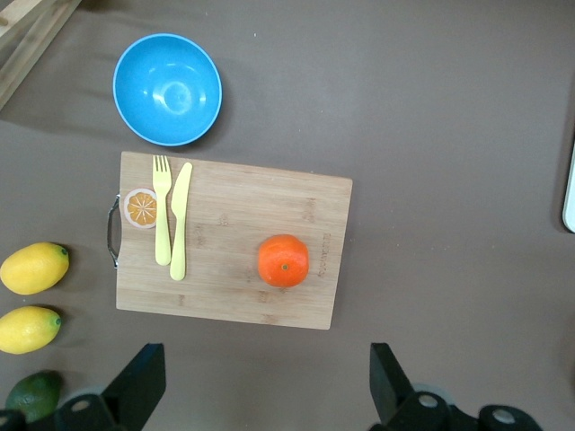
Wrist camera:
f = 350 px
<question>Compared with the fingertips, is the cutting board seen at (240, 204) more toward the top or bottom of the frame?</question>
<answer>Top.</answer>
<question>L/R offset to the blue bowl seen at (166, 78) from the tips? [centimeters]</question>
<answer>Left: 15.7 centimeters.</answer>
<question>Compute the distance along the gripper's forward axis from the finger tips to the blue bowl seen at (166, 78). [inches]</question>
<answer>~12.7 inches.</answer>
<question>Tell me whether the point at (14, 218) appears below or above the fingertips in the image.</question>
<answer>Above.</answer>
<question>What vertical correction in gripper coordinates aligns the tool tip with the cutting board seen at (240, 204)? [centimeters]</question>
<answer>Up: 5.4 centimeters.</answer>
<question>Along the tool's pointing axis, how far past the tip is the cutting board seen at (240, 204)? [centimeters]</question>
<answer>~34.5 centimeters.</answer>
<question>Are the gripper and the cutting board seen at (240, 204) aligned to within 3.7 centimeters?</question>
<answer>Nope.</answer>
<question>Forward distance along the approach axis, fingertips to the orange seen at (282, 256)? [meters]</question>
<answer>~0.297 meters.</answer>
